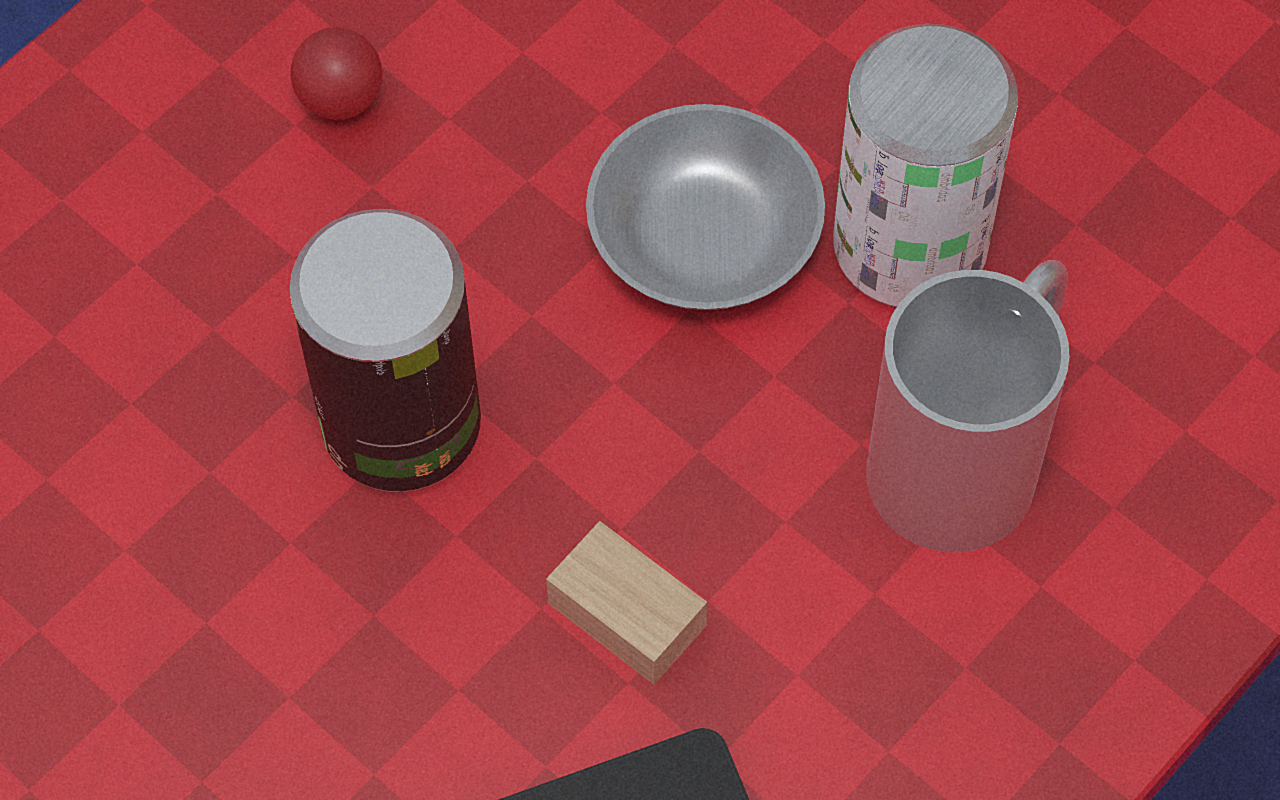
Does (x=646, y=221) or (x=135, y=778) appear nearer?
(x=135, y=778)

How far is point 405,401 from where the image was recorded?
1.102 meters

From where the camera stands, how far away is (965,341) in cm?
114.2

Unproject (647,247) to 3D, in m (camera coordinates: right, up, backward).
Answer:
(0.003, 0.065, -1.224)

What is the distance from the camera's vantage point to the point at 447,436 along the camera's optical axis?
3.756 feet

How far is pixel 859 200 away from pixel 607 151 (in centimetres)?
12.3

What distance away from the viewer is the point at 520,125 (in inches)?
49.49

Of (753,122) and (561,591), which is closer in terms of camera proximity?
(561,591)

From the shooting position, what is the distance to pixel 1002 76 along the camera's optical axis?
1.122 meters

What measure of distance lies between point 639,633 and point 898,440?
126 millimetres

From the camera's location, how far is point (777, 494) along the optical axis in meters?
1.174

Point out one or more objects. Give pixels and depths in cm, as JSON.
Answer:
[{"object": "ball", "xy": [336, 73], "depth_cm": 122.6}, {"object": "mug", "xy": [970, 377], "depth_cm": 116.7}]

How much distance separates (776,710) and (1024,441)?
0.148 metres

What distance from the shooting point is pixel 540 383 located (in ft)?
3.931

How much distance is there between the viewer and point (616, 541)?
1.138 meters

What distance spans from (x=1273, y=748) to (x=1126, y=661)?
76.8 centimetres

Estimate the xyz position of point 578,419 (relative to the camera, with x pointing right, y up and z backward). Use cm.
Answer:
(-2.6, -0.8, -119.0)
